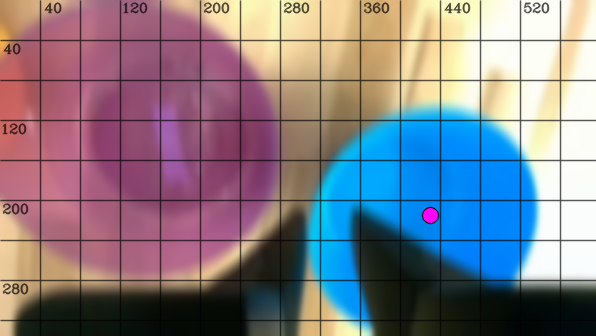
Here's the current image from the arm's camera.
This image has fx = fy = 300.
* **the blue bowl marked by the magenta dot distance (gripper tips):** 4.6 inches
